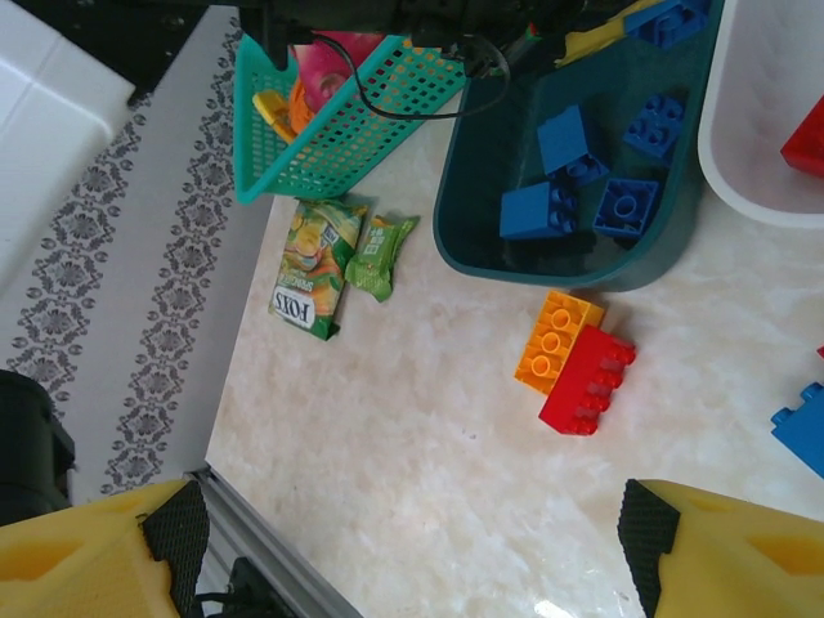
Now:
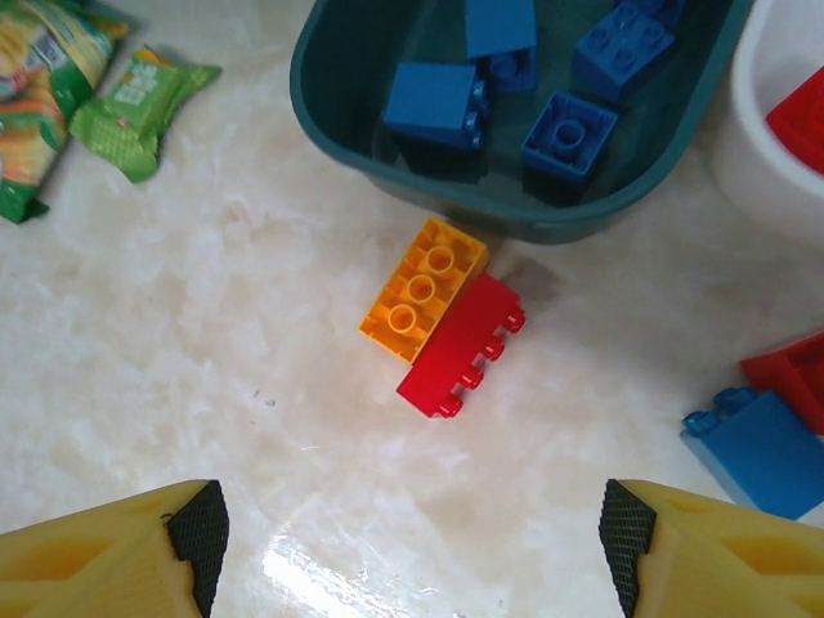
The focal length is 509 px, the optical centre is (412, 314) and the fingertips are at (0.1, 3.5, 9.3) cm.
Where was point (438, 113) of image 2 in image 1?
[531, 220]
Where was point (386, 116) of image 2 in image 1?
[501, 233]
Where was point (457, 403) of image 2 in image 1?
[595, 423]
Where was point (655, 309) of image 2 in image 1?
[746, 328]
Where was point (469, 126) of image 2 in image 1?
[553, 222]
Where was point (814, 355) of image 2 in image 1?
out of view
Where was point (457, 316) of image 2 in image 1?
[572, 358]
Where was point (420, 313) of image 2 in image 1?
[553, 359]
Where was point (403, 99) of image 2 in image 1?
[508, 218]
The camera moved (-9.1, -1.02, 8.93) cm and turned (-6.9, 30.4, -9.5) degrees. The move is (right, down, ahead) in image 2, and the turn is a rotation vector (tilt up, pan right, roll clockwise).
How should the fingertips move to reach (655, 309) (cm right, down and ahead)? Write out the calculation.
Same point in image 1: (746, 328)
Lens distortion: small
Corrected for the turn = (746, 328) rotated by (6.9, -30.4, 9.5) degrees = (437, 294)
Parallax in x = 437 - 655 = -218 px
Pixels from centre = 437 - 412 = 25 px
Depth = (focal length * move right - pixels from centre * move ahead) / parallax = (509 * (-9.1) - 25 * 8.93) / (-218) = (-4631.9 - 223.25) / (-218) = -4855.15 / (-218) = 22.3 cm
Right of the camera = (x - centre x) * depth / focal length = (655 - 412) * 22.3 / 509 = 10.6 cm
Down from the camera = (y - centre y) * depth / focal length = (309 - 314) * 22.3 / 509 = -0.2 cm
Offset = (right, down, depth) - fingertips = (10.6, -0.2, 22.3) - (0.1, 3.5, 9.3) = (10.5, -3.7, 13.0) cm
Is that point where the fingertips would close? no
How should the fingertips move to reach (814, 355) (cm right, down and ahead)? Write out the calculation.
Same point in image 1: out of view, so can't triangulate
Estimated depth: about 17.5 cm
Right of the camera: about 14.1 cm
Down from the camera: about 1.4 cm
Offset = (right, down, depth) - fingertips = (14.1, 1.4, 17.5) - (0.1, 3.5, 9.3) = (14.0, -2.1, 8.2) cm
Is that point where the fingertips would close? no
